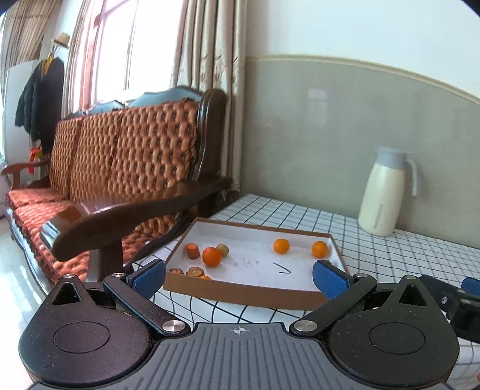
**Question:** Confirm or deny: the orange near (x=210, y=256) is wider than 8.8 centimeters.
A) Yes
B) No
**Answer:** B)

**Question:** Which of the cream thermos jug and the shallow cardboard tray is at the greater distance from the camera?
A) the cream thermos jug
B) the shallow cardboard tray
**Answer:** A)

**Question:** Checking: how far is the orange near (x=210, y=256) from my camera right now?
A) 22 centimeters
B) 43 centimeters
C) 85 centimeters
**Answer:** B)

